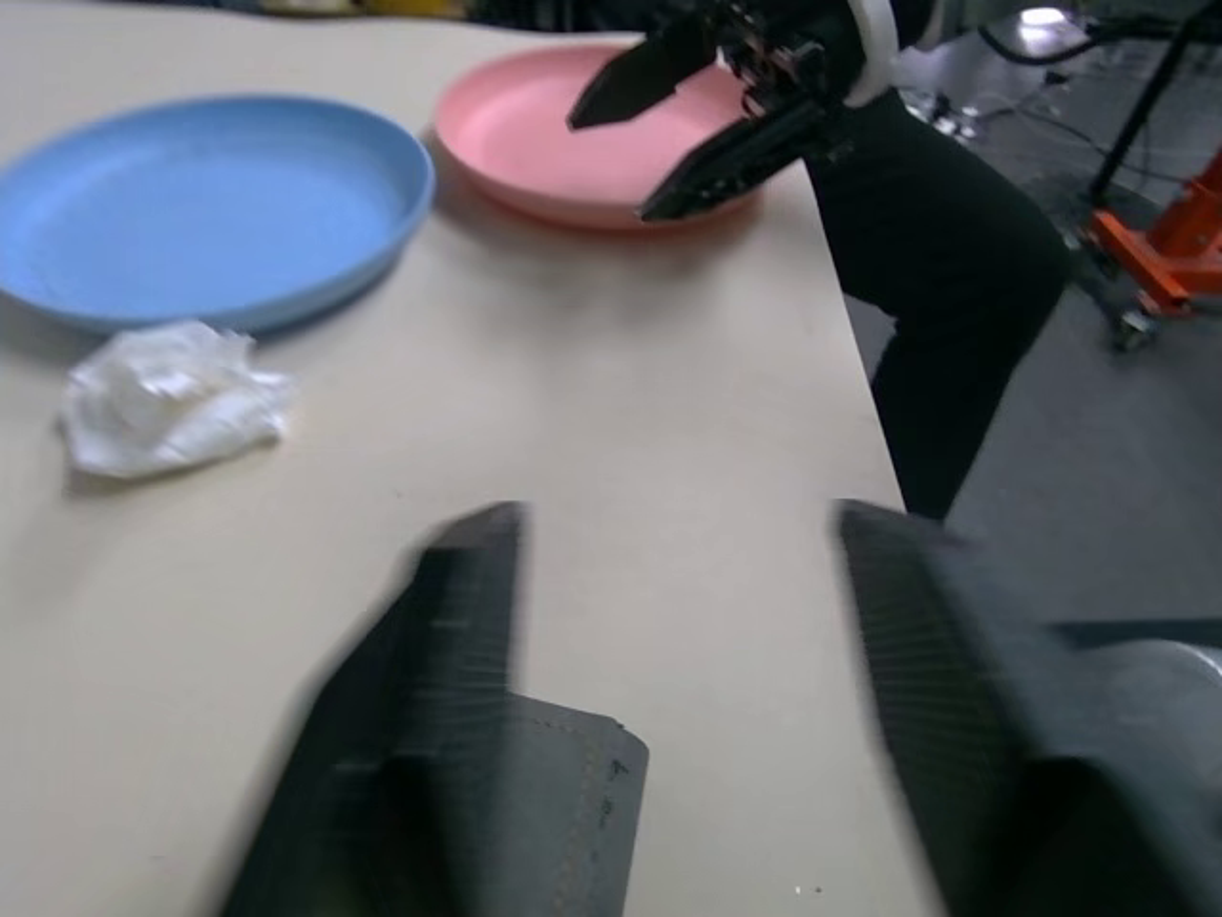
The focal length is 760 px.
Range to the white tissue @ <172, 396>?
It's about 24.9 cm away.
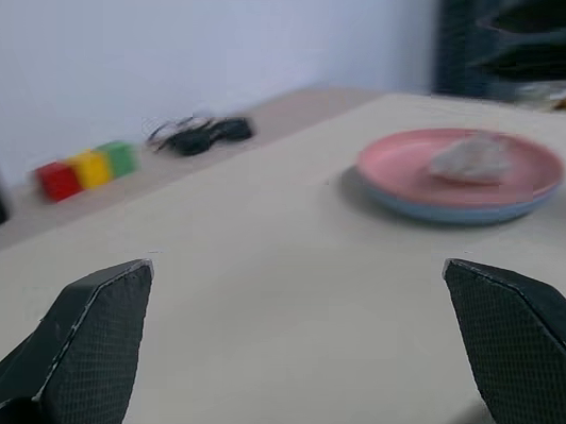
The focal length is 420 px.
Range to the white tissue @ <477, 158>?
It's about 40.6 cm away.
